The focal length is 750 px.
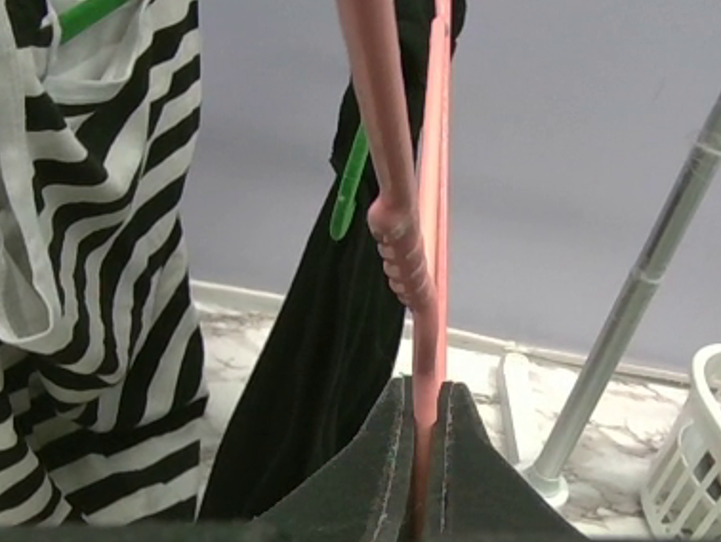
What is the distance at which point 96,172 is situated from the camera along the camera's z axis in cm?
38.5

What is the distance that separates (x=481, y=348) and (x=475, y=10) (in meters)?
0.365

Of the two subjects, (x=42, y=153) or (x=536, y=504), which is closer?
(x=536, y=504)

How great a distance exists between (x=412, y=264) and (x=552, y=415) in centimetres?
71.9

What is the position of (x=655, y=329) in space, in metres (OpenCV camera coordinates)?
(0.361, 0.071, 0.876)

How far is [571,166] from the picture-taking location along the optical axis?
2.477 ft

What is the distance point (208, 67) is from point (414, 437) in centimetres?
63.4

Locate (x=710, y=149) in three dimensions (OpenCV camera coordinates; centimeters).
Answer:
(22.7, -7.9, 46.2)

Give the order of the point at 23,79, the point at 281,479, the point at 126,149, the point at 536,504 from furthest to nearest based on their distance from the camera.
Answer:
the point at 126,149 → the point at 281,479 → the point at 23,79 → the point at 536,504

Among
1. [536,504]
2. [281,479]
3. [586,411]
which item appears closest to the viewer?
[536,504]

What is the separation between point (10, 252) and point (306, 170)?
441 millimetres

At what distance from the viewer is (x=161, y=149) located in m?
0.533

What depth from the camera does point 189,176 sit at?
2.467ft

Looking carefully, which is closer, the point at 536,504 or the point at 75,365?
the point at 536,504

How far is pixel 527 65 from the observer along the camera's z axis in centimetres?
69.7

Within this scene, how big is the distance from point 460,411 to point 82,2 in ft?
1.090

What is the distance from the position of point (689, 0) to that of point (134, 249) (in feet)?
1.733

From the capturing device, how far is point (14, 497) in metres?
0.444

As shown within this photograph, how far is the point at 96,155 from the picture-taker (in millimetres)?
410

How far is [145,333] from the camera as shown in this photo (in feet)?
1.762

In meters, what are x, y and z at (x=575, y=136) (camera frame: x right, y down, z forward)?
(0.216, -0.136, 0.737)

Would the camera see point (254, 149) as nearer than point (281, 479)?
No

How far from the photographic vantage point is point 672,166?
75.5cm
